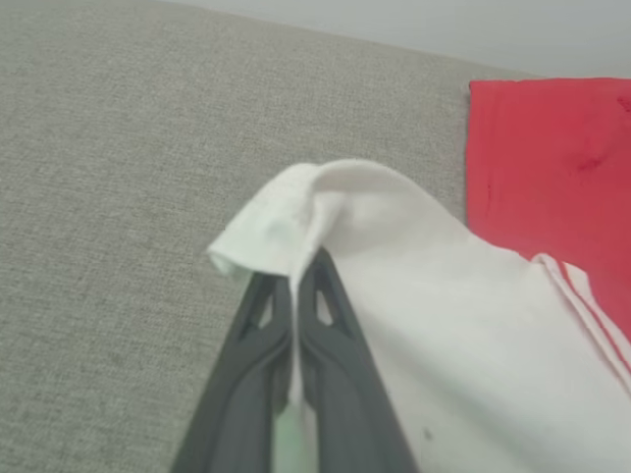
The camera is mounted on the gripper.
what is the distance from camera to the surface at (x=439, y=126) minus the distance to the surface at (x=14, y=247)
Give it in mm. Roughly is fine.
106 millimeters.

How much farther into the scene does the surface at (x=71, y=3) lie than the surface at (x=56, y=244), in mm? Roughly is fine.
178 millimeters.

Next, the distance between the surface at (x=71, y=3) and the surface at (x=46, y=244). Give it in mm. Roughly is fine.
268 millimeters.

which one closer to camera, the surface at (x=46, y=244) or the surface at (x=151, y=121)?
The surface at (x=46, y=244).

Say how far the surface at (x=56, y=244) is from the surface at (x=439, y=126). Give it in mm. Roughly is fine.
218 millimeters.

